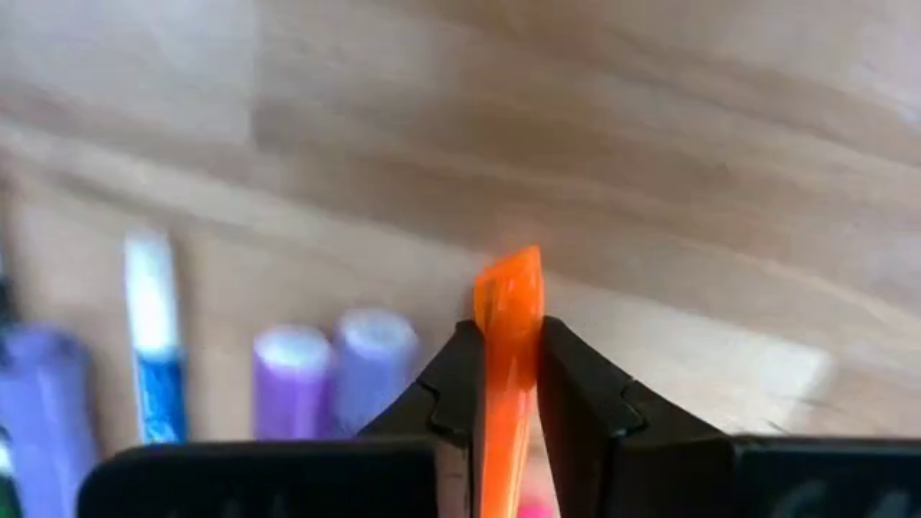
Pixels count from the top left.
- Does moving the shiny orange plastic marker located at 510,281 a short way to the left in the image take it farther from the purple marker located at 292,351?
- no
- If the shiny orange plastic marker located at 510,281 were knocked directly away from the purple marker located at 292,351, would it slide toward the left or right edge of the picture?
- right
